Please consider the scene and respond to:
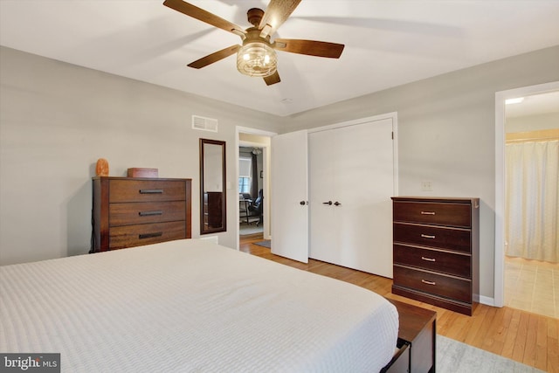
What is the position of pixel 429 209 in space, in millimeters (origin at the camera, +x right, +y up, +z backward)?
(1509, -229, -2541)

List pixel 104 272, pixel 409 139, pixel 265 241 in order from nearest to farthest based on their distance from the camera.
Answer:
1. pixel 104 272
2. pixel 409 139
3. pixel 265 241

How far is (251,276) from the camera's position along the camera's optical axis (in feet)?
4.18

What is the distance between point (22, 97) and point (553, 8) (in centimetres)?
426

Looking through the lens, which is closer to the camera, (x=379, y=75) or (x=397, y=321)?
(x=397, y=321)

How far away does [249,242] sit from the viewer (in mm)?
5320

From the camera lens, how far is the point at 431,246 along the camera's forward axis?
2.54m

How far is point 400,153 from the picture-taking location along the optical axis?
3.11 metres

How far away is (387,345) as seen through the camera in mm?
979

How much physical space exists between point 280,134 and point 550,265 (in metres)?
4.46

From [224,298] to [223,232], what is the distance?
107 inches

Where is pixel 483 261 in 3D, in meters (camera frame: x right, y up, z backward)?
(2.08, -0.76, -2.57)

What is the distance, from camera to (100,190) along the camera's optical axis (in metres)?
2.27

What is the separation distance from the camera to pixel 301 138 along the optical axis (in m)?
3.94

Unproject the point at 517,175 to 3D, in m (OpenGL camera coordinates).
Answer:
(3.73, 0.18, -3.96)

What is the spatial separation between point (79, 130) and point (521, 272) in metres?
5.58

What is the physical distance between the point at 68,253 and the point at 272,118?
130 inches

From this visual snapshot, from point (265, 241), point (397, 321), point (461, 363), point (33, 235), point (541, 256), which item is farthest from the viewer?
point (265, 241)

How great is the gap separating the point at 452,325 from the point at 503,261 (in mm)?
882

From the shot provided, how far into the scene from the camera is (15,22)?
188 centimetres

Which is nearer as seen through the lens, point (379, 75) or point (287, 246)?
point (379, 75)

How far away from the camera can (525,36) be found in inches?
81.7

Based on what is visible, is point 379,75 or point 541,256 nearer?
point 379,75
